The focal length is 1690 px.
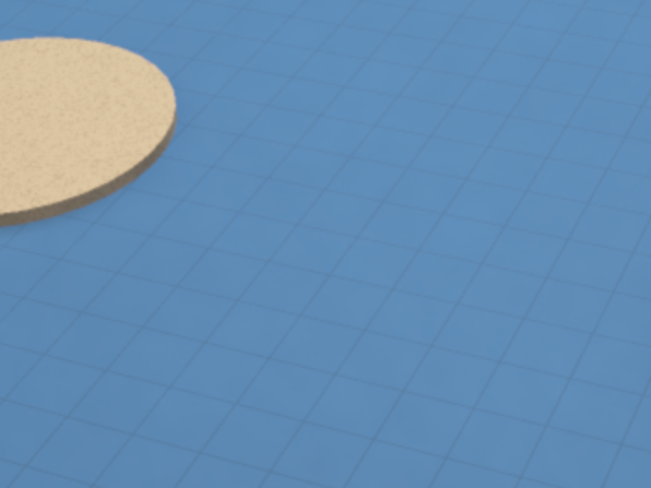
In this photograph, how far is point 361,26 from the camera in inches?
19.48

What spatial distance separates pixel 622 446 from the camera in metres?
0.344

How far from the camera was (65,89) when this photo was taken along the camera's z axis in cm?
46.8

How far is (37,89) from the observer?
1.539 feet

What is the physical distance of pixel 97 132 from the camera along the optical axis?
0.449m

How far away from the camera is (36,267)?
408 millimetres

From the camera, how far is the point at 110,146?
442 mm
